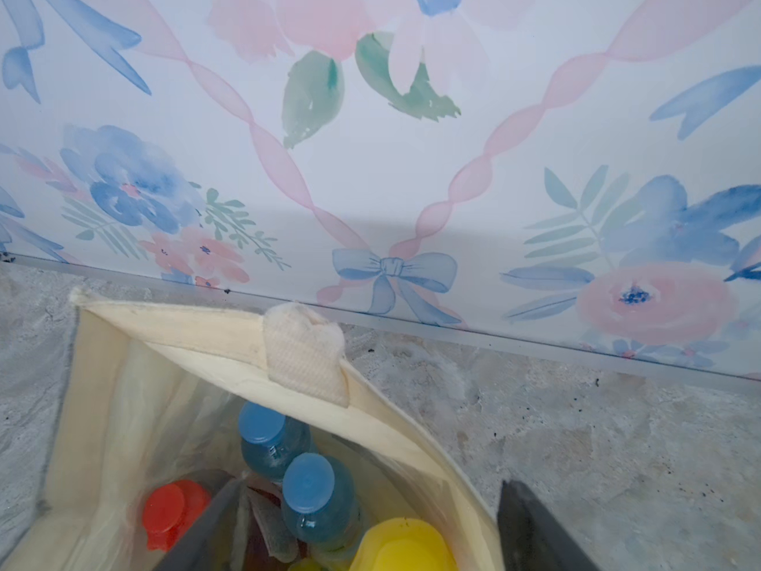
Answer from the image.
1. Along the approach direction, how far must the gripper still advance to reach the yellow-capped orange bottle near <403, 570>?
27 millimetres
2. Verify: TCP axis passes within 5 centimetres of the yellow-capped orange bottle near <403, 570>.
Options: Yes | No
No
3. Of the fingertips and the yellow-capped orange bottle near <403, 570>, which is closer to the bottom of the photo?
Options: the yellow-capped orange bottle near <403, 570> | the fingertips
the yellow-capped orange bottle near <403, 570>
